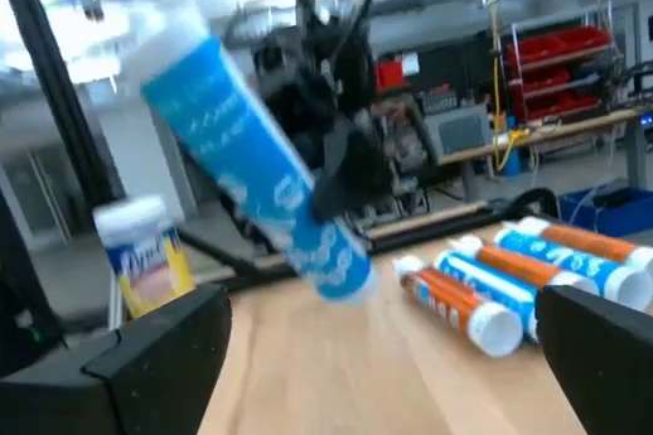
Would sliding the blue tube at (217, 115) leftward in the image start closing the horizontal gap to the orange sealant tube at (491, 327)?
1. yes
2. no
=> 2.
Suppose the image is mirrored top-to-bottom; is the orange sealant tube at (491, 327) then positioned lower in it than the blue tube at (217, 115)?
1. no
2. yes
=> 1.
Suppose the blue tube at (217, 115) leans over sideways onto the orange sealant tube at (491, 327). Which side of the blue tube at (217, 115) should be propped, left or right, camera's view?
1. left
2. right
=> 2.
